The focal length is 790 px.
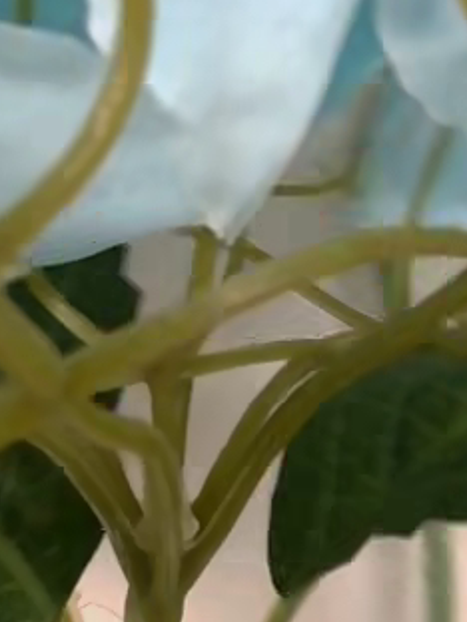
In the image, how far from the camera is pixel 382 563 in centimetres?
16.0

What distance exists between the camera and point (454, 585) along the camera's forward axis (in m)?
0.164

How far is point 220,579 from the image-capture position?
15.4cm

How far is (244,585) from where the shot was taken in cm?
15.5
